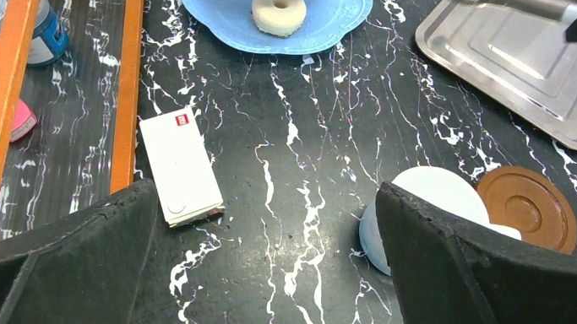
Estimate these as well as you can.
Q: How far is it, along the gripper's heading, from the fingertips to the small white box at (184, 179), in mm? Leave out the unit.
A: 116
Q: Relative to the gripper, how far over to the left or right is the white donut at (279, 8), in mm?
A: right: 12
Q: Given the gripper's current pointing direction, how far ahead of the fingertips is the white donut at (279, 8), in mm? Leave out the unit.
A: 338
